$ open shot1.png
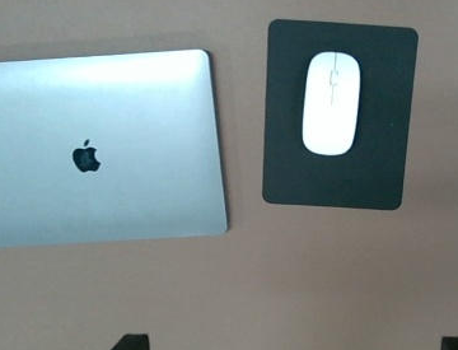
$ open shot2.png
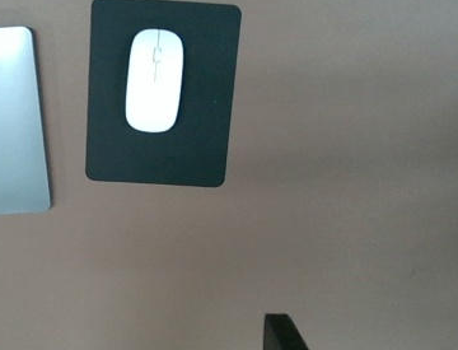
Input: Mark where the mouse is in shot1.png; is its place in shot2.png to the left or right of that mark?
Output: left
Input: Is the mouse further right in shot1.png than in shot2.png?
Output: yes
